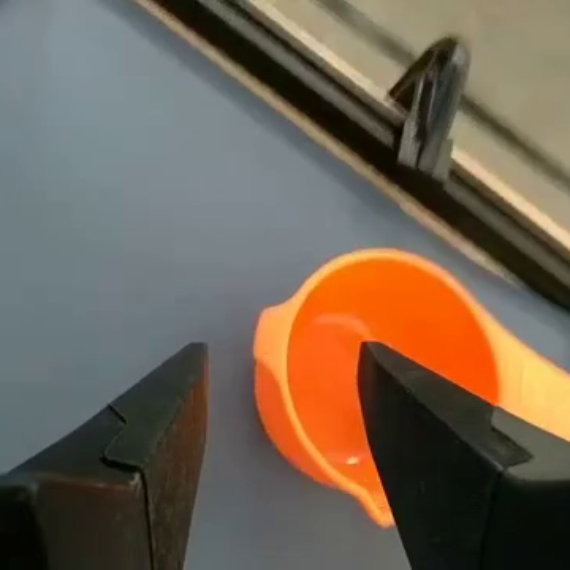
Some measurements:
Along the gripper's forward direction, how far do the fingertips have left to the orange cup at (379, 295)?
11.1 cm
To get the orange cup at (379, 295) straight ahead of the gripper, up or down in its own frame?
Down
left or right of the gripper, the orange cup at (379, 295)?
Right
